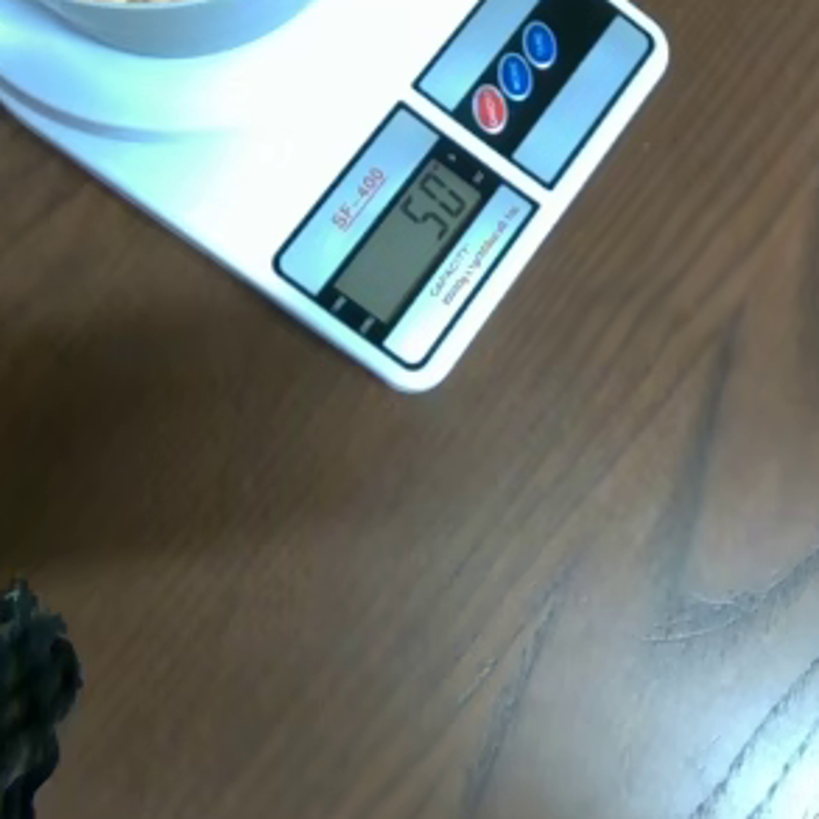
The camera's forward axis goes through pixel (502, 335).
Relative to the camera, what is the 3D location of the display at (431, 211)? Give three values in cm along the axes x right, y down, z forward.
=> (-2.3, -3.8, 28.2)
